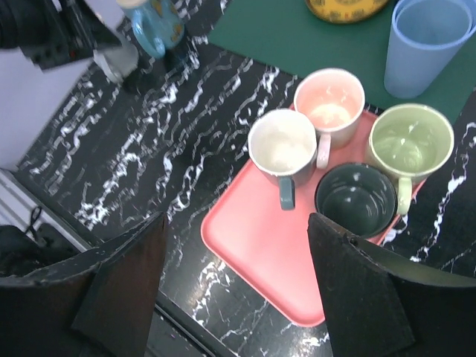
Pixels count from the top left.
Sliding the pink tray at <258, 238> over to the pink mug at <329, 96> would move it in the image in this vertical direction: up.
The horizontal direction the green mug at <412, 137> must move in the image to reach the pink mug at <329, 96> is left.
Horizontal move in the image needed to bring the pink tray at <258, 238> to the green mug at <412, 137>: right.
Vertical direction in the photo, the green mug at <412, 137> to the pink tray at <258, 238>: down.
